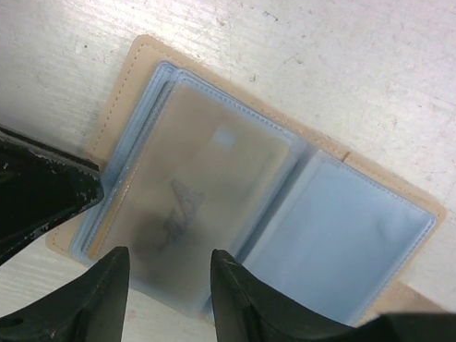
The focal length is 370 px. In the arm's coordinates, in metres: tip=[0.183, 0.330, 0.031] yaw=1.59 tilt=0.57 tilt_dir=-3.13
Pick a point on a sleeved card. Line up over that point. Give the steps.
Sleeved card: pixel (197, 188)
Spot straight below the gripper: (169, 238)
Gap right in the image ≈ 0.011 m
Gap up in the image ≈ 0.024 m
Image right, in the arm's axes = (cos(yaw), sin(yaw)) = (cos(1.59), sin(1.59)) = (-0.019, 1.000)
Image up, in the arm's axes = (-sin(yaw), cos(yaw)) = (-1.000, -0.019)
Move = gap right × image right + gap up × image up = 0.011 × (-0.019, 1.000) + 0.024 × (-1.000, -0.019) = (-0.024, 0.011) m
Target = tip + move = (0.183, 0.330) + (-0.024, 0.011) = (0.159, 0.341) m
Length of the move = √((-0.024)² + 0.011²) = 0.026 m
Lined up already (within 0.02 m)? 0.026 ≥ 0.02, so no
